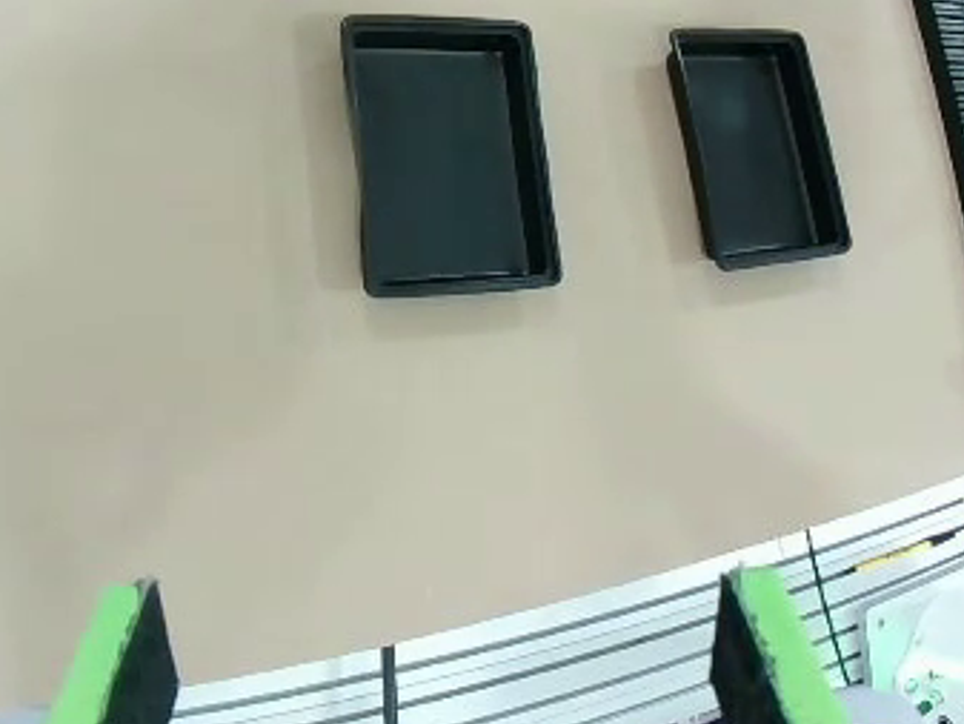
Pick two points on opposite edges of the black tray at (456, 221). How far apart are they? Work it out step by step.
Actual size ≈ 12.9 cm
Edge pixels: (358, 160), (543, 143)
Size in pixels = √((543 - 358)² + (160 - 143)²) = 186 px
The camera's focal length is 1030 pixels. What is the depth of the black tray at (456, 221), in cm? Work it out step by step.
Depth = focal length × actual size / size in pixels = 1030 × 12.9 / 186 = 71.4 cm
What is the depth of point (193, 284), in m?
0.63
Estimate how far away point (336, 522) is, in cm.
64.3
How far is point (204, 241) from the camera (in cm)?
63.9
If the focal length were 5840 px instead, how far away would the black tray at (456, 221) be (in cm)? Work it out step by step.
Depth = focal length × actual size / size in pixels = 5840 × 12.9 / 186 = 405.0 cm
